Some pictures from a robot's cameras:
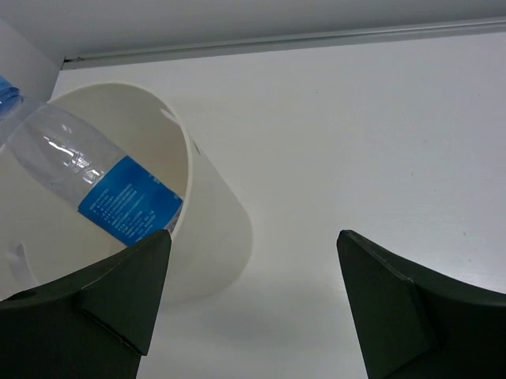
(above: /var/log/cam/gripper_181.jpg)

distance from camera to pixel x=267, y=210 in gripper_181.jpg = 44.7 centimetres.
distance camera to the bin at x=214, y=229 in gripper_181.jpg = 27.4 centimetres.
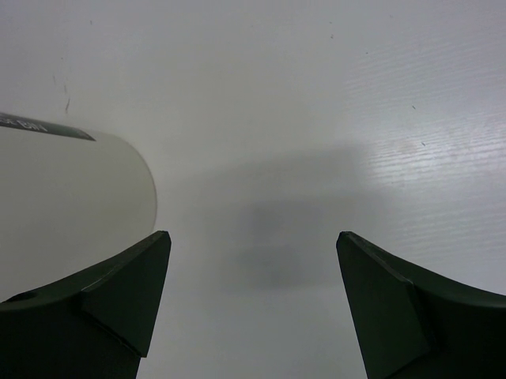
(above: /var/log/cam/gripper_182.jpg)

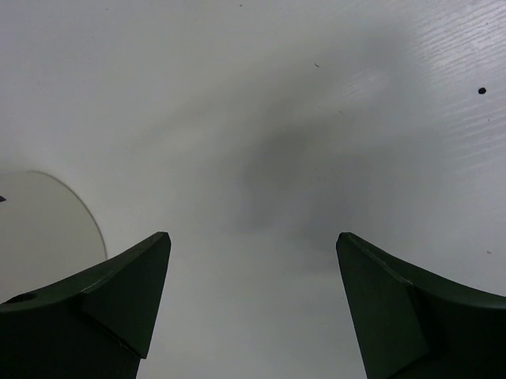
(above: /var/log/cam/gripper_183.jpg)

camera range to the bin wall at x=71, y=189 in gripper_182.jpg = 23.7 centimetres.
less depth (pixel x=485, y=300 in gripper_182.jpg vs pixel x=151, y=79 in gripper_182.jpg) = Pixel x=485, y=300 in gripper_182.jpg.
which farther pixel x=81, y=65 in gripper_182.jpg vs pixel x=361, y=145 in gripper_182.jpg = Pixel x=81, y=65 in gripper_182.jpg.
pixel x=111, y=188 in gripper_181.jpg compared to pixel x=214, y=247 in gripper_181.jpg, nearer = Pixel x=111, y=188 in gripper_181.jpg.
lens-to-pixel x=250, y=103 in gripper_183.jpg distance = 21.6 centimetres.
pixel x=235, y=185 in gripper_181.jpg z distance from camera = 47.2 centimetres.
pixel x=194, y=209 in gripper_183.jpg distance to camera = 26.8 centimetres.
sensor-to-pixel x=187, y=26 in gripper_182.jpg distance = 32.0 centimetres.
